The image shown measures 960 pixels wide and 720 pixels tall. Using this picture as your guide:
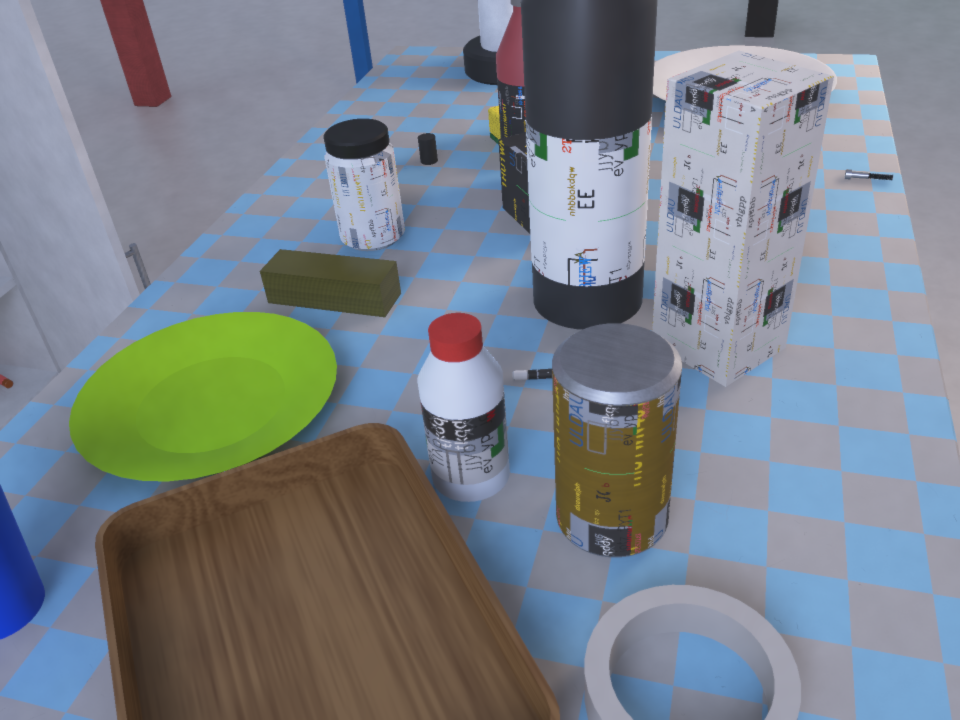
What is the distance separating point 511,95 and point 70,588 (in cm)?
53.6

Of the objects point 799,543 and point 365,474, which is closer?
point 799,543

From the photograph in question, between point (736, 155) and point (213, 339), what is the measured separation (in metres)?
0.409

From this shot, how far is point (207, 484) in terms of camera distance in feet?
1.702

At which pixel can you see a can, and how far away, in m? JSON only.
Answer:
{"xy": [614, 437], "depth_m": 0.434}

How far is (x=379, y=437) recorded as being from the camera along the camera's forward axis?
55.0 centimetres

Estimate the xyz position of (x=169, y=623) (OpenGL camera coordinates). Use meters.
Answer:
(-0.171, -0.145, -0.478)

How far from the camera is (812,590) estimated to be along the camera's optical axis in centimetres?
46.8

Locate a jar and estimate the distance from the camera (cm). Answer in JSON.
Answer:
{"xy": [364, 184], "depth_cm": 74.3}

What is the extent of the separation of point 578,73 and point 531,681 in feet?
1.190

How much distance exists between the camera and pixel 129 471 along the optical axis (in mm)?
556

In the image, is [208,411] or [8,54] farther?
[8,54]

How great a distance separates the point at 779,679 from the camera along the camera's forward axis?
0.402 meters

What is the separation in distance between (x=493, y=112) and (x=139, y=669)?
0.674 metres

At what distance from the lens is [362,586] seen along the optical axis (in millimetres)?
488

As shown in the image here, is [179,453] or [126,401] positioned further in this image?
[126,401]

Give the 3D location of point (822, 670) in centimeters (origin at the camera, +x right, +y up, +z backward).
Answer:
(17.0, -15.4, -43.1)

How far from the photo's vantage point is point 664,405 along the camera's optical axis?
43.0 cm

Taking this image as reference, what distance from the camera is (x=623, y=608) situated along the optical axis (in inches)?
17.29
